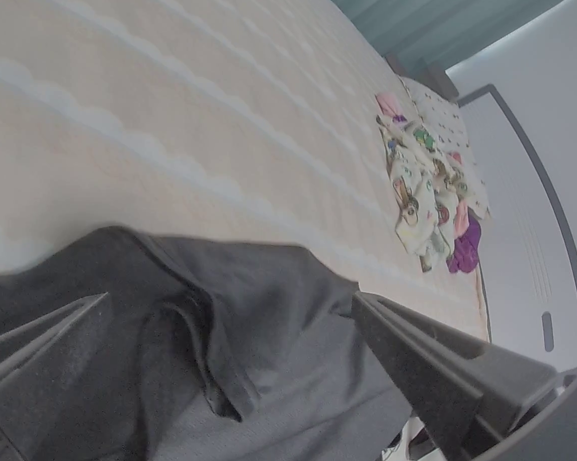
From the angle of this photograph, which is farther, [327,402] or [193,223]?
[327,402]

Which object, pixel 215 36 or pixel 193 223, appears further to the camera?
pixel 215 36

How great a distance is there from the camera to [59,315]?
0.197 feet

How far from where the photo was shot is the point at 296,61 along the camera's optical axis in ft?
0.988

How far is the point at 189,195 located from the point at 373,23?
1.644m

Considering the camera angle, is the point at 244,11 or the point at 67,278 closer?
the point at 67,278

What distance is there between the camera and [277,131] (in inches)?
8.73

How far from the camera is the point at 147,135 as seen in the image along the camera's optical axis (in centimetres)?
12.5

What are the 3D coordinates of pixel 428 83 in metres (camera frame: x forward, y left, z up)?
(1.409, -0.923, 0.852)

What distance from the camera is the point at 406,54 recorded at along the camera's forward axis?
1.403m

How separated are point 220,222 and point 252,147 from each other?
0.237 ft

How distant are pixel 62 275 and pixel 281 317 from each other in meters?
0.106

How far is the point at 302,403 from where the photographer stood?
0.163m

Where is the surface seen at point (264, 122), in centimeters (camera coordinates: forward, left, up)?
(21.0, 1.9, 9.2)

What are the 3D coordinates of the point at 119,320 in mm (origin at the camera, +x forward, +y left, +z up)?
(93, 67, -41)

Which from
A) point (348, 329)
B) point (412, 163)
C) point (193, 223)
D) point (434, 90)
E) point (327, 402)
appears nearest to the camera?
point (193, 223)

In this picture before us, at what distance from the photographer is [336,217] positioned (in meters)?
0.259

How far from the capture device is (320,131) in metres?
0.286

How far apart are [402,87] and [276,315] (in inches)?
51.27

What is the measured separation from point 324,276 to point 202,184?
0.316 feet

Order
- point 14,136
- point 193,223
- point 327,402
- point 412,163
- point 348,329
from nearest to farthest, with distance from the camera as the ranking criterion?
point 14,136 < point 193,223 < point 327,402 < point 348,329 < point 412,163

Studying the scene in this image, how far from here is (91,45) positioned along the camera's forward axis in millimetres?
101

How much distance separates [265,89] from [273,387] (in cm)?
24.2
